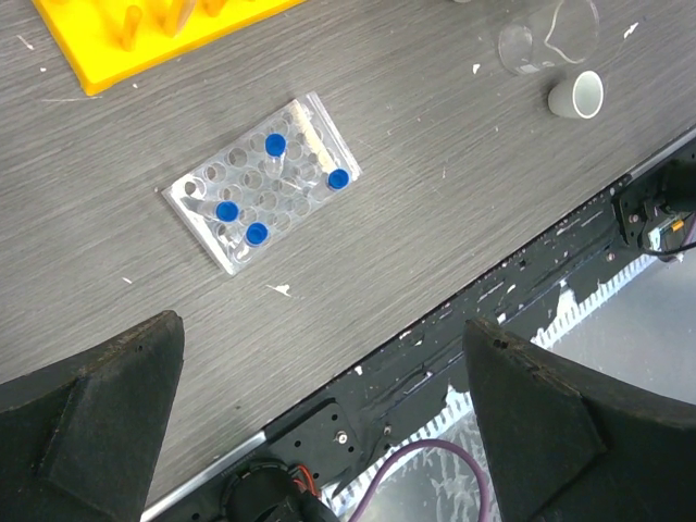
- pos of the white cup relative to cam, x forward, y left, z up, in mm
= (462, -247, 165)
